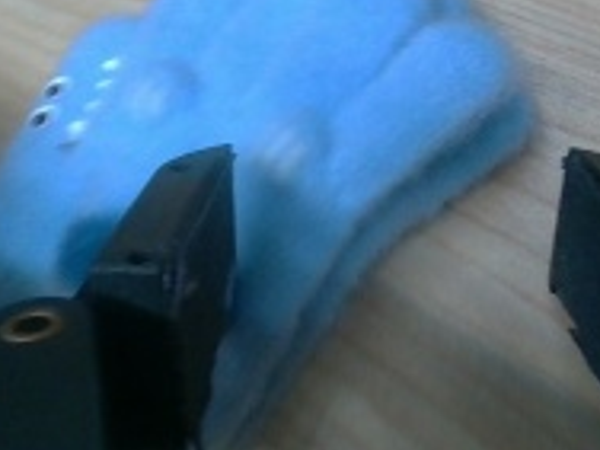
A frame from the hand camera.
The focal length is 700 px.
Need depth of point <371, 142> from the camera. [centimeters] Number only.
9.5
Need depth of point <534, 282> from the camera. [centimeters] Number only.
11.2
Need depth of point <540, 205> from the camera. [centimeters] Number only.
11.6
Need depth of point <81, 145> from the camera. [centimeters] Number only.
11.6
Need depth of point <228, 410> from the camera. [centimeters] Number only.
9.3
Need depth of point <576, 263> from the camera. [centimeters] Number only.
8.8
